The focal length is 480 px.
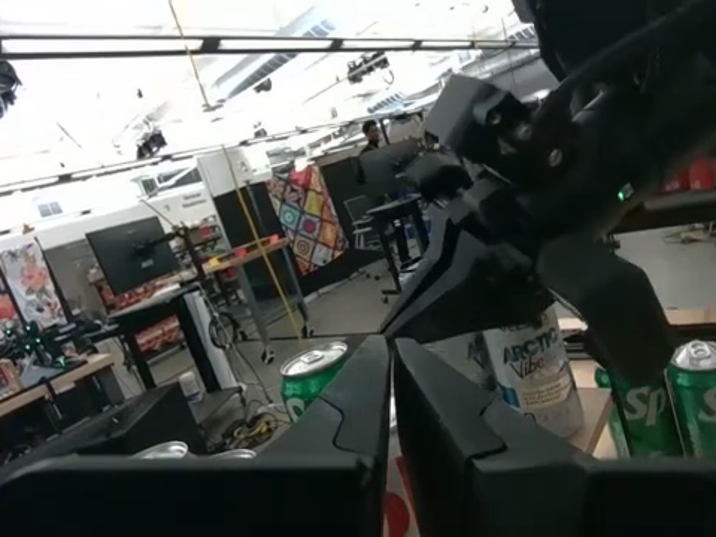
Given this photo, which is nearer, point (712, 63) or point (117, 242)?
point (712, 63)

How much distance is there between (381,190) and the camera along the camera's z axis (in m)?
4.480

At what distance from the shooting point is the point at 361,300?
16.431 feet

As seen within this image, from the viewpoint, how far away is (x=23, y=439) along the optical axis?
2364mm

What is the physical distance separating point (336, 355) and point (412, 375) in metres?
0.278

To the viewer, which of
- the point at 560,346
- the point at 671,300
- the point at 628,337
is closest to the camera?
the point at 628,337

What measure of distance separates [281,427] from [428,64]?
419.9cm

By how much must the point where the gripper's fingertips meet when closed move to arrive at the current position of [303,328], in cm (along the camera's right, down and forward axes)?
(-53.3, 56.0, 451.5)

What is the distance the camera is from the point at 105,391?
2.556 meters

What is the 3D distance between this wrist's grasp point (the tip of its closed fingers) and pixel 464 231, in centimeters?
14.4

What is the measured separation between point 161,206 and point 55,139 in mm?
1116

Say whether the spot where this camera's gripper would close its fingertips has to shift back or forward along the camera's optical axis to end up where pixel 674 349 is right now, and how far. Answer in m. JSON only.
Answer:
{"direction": "forward", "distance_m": 0.077}

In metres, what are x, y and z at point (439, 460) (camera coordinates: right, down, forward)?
(0.012, 0.028, 0.071)

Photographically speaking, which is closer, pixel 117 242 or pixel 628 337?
pixel 628 337

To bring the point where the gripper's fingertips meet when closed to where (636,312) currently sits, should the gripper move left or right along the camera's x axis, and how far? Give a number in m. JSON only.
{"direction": "right", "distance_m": 0.092}

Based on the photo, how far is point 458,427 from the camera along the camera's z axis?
0.065 m

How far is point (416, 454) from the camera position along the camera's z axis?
8.3 centimetres

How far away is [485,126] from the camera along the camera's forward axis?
0.200 meters

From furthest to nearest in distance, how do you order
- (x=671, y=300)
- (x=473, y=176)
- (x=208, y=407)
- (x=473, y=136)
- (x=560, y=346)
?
(x=208, y=407)
(x=671, y=300)
(x=560, y=346)
(x=473, y=176)
(x=473, y=136)

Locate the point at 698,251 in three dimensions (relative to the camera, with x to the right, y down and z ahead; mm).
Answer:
(2315, -116, 3307)

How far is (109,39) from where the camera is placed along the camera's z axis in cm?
247.1

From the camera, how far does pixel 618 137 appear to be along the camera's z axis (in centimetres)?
22.2

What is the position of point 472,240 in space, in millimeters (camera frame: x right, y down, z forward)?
(55, -13, 235)

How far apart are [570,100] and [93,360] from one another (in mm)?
2755

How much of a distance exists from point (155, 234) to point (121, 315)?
1.893ft

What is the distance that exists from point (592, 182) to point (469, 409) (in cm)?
18.7

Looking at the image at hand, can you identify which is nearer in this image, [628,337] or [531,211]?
[628,337]
